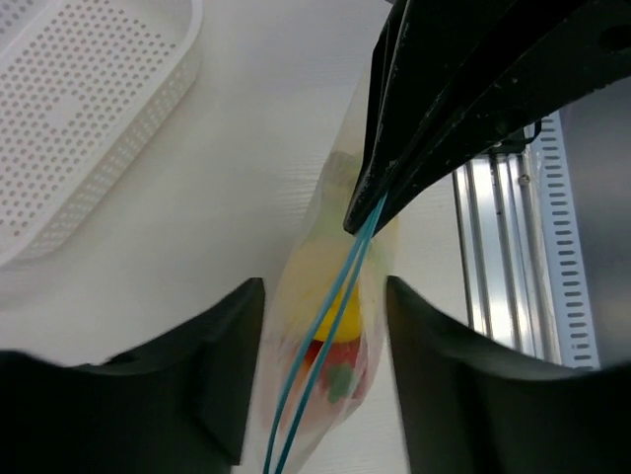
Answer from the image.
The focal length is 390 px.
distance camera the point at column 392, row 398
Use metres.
The camera is 0.092 m from the point at column 392, row 398.
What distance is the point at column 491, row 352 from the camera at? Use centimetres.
I'd estimate 8.2 cm.
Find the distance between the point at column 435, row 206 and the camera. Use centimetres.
The point at column 435, row 206 sits about 41.8 cm away.
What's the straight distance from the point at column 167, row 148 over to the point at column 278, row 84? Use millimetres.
It comes to 143 mm.
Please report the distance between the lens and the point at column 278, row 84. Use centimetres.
The camera is 43.4 cm from the point at column 278, row 84.
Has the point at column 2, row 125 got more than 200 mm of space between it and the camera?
Yep.
